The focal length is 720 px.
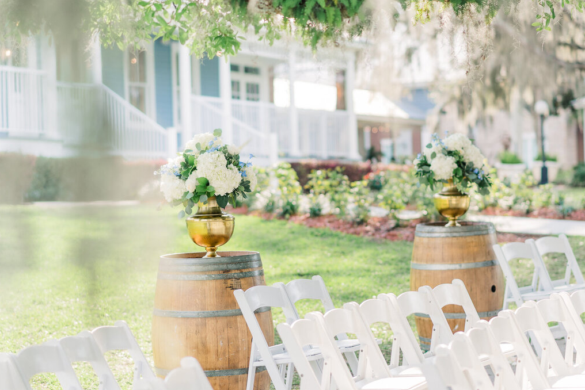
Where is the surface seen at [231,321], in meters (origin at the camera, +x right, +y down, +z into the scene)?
(-0.35, 0.73, 4.17)

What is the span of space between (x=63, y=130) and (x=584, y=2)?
11.0ft

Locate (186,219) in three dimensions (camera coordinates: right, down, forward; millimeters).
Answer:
(-690, 159, 4708)

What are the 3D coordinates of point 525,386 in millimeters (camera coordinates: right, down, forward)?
(1215, 1002, 3731)

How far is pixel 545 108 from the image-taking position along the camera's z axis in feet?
64.5

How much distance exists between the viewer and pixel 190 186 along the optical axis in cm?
440

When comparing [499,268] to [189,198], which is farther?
[499,268]

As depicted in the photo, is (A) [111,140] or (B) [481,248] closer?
(A) [111,140]

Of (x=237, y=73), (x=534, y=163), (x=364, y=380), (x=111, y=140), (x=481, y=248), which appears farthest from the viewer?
(x=534, y=163)

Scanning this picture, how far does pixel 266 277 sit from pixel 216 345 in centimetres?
460

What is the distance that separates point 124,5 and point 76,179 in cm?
166

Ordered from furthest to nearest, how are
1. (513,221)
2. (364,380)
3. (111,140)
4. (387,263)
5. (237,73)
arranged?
1. (237,73)
2. (513,221)
3. (387,263)
4. (364,380)
5. (111,140)

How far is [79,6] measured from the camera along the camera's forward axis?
2.21 meters

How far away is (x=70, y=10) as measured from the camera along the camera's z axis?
2.14m

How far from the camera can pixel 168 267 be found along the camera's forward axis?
427 cm

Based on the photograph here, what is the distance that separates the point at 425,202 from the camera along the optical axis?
11.8m

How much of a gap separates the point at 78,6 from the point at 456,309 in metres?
4.22

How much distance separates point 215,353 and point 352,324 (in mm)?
947

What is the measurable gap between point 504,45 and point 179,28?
936cm

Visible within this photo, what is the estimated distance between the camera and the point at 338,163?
17.8 m

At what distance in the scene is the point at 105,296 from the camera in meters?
2.28

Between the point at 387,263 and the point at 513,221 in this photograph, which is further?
the point at 513,221

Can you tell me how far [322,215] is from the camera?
1273 cm
